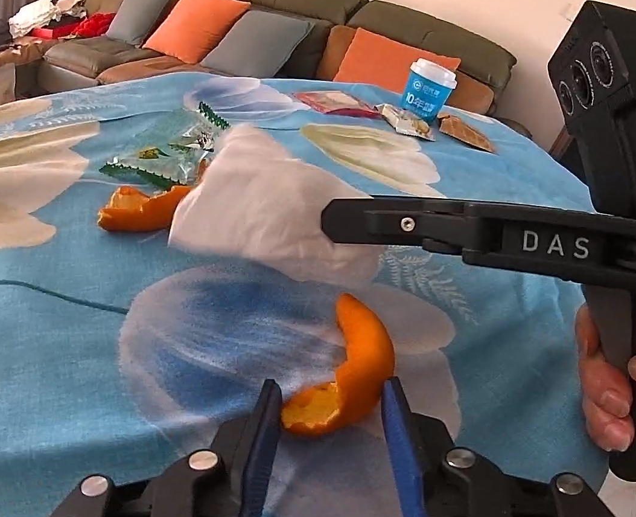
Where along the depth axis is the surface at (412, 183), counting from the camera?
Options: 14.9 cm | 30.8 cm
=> 30.8 cm
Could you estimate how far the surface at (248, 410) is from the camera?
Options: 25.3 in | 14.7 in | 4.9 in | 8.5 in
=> 4.9 in
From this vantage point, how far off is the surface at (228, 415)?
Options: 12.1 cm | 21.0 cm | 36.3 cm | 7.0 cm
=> 12.1 cm
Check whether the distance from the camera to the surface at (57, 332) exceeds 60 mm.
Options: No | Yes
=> Yes
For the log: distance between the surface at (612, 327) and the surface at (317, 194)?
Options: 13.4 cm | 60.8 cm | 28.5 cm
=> 13.4 cm
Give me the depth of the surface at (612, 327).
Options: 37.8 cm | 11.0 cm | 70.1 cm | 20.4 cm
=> 11.0 cm
